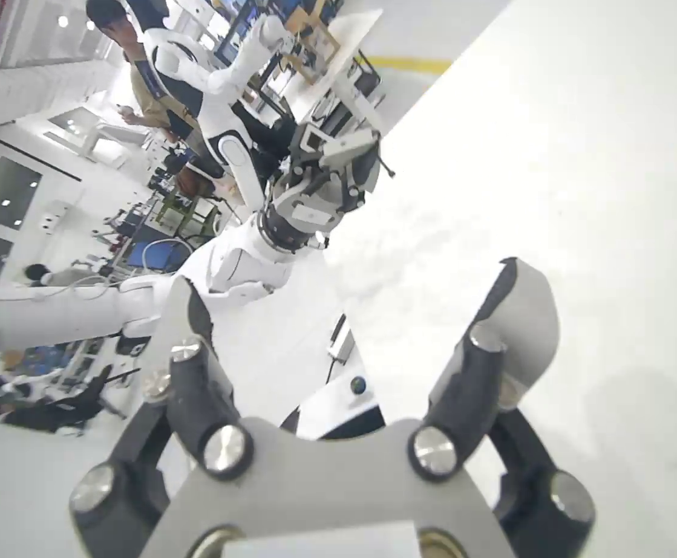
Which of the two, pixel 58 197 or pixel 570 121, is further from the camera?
pixel 58 197

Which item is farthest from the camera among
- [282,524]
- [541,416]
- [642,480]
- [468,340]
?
[541,416]

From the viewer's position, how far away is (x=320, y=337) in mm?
1396

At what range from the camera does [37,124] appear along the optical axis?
3.62 meters

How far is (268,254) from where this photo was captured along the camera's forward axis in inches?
12.79

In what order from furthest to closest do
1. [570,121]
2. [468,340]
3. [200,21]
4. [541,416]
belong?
1. [200,21]
2. [570,121]
3. [541,416]
4. [468,340]

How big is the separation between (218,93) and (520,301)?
1572mm

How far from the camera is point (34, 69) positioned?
353.1cm

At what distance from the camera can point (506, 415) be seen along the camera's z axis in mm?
84

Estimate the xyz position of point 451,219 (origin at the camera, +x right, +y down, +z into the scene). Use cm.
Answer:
(14.7, -7.9, 34.1)

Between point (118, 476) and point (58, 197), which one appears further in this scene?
point (58, 197)

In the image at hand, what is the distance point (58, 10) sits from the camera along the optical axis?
3424 mm

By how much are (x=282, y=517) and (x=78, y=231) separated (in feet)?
17.70

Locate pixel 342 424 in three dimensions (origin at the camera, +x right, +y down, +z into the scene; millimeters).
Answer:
(11, 369, 720)

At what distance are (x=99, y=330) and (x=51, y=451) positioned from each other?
0.21 metres

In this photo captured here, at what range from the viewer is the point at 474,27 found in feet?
4.98

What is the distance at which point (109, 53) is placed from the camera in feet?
12.80

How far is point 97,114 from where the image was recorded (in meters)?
3.90

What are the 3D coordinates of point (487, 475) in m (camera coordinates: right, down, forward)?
(0.120, 0.156, 0.223)

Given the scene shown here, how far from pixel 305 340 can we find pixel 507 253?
1306 millimetres

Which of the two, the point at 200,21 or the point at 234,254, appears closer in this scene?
the point at 234,254

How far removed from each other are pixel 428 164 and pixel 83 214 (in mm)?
5225

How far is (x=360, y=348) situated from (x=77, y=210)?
5.24 m
